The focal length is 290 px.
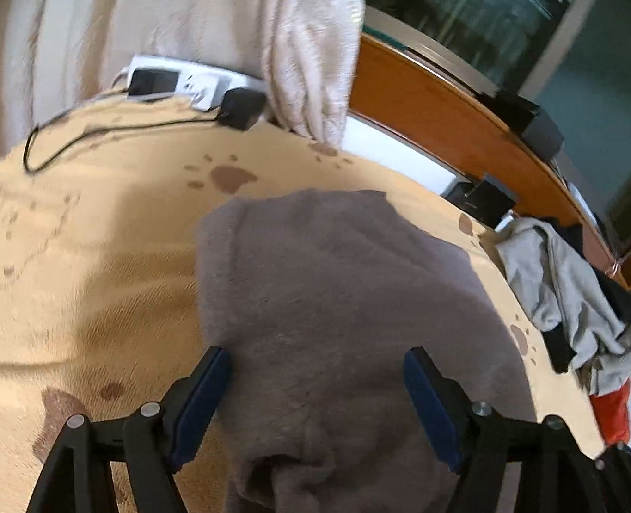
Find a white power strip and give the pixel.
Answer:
(192, 83)

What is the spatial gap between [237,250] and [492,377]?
0.572 ft

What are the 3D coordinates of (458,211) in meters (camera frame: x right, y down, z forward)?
(0.213, -0.071, 0.383)

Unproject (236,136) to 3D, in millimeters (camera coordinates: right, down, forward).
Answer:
(-87, -133, 285)

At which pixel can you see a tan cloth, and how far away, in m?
(104, 256), 0.134 m

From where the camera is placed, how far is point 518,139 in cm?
31.9

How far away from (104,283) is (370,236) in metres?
0.173

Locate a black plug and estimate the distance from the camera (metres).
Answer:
(242,109), 0.275 metres

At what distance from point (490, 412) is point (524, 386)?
0.423ft

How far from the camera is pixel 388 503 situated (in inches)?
3.33

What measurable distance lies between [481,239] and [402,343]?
1.050ft

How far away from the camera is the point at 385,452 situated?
3.96 inches

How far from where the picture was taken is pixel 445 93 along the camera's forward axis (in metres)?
0.306

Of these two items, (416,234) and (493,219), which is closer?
(416,234)

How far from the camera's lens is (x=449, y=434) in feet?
0.208

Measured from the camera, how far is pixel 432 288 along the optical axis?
176 mm

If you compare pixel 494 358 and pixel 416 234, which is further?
pixel 416 234

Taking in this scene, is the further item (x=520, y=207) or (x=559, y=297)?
(x=520, y=207)

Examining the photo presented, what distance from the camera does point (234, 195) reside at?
8.54 inches

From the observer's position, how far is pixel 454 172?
0.392 meters

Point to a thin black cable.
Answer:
(89,133)

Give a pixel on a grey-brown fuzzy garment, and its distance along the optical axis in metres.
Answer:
[321, 313], 0.139 metres
